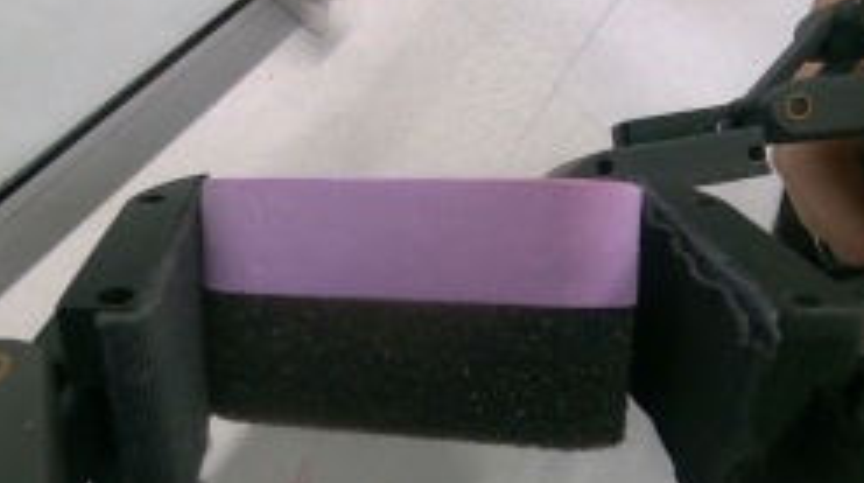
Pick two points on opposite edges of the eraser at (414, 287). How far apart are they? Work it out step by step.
True size ~ 3.3 cm
Edge pixels: (414, 180), (414, 435)
Size in pixels = 435 - 180 = 255 px
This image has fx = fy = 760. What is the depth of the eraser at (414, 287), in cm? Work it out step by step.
Depth = focal length * true size / size in pixels = 760 * 3.3 / 255 = 9.8 cm
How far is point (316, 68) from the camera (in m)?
0.239
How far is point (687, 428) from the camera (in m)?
0.091
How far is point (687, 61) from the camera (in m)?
0.336
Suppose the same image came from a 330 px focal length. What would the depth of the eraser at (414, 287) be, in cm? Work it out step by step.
Depth = focal length * true size / size in pixels = 330 * 3.3 / 255 = 4.3 cm
